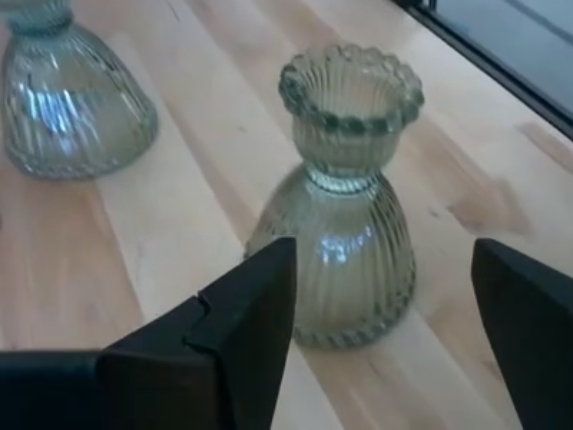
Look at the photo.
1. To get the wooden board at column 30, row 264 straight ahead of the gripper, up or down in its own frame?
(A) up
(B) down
(B)
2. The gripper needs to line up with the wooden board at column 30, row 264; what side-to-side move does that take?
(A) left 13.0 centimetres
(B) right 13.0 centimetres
(A)
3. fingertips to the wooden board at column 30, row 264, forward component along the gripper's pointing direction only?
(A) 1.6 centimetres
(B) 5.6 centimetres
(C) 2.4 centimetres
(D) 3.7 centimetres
(B)
